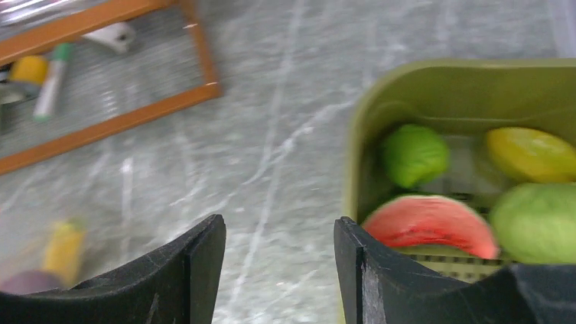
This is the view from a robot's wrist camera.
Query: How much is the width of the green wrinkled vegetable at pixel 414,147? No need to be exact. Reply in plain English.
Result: Close to 7 cm.
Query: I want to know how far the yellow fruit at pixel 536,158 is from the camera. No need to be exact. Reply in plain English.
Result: Depth: 34 cm.
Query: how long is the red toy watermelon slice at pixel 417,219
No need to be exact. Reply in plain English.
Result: around 13 cm
